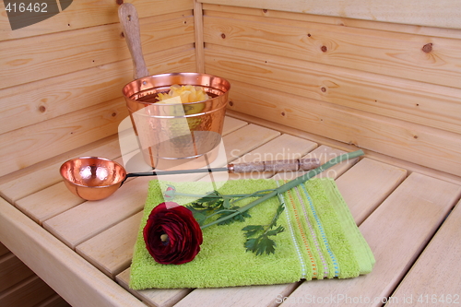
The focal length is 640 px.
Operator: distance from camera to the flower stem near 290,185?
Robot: approx. 957 mm
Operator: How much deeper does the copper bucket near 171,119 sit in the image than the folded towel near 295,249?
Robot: approx. 144 mm
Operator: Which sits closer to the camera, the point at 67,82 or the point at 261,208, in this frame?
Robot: the point at 261,208
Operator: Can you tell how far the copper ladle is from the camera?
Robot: approx. 991 mm
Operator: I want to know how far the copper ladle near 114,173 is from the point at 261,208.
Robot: approx. 242 mm
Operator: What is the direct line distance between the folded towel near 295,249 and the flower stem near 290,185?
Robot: approx. 147 mm
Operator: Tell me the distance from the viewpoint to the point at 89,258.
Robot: approx. 856 mm
